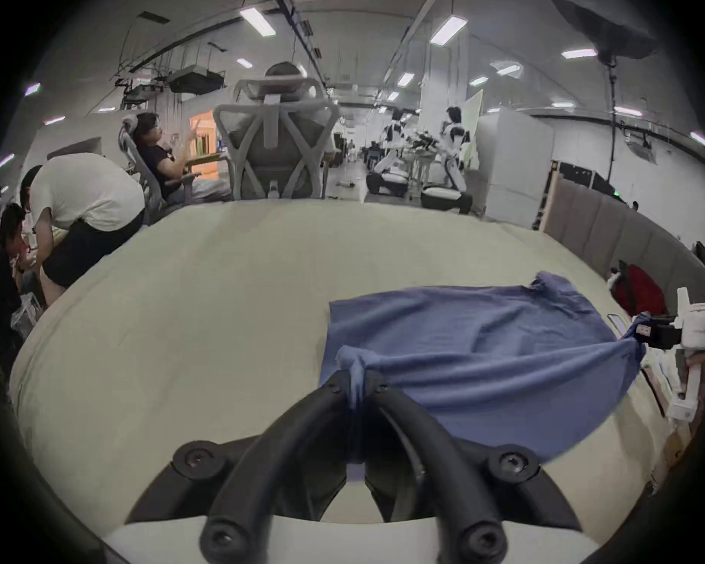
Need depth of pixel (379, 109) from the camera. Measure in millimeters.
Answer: 5269 millimeters
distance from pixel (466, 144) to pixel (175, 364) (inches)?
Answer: 133.1 inches
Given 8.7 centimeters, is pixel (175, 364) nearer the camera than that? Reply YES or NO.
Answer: NO
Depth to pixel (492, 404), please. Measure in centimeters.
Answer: 17.1 centimeters
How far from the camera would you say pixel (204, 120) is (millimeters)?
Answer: 4140 millimeters
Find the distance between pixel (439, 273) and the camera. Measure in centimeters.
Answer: 42.4 centimeters
